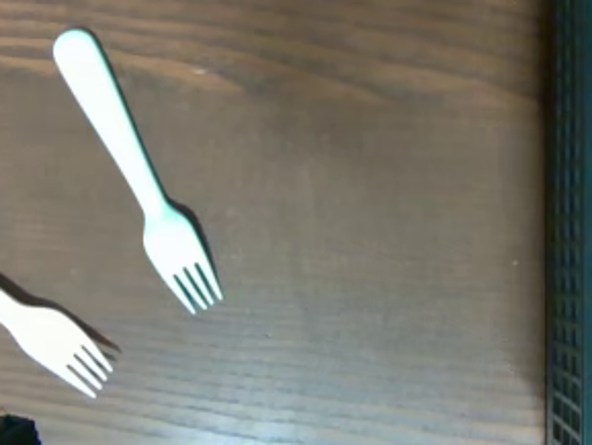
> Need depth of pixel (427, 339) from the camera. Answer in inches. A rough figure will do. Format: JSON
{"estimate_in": 14}
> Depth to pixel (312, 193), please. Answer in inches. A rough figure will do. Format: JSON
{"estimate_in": 14}
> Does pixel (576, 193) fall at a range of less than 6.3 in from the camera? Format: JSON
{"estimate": false}
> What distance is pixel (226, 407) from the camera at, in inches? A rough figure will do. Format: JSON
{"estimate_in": 14}
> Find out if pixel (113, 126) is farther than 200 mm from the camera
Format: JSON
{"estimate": true}
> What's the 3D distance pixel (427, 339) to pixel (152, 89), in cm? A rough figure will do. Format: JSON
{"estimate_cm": 19}
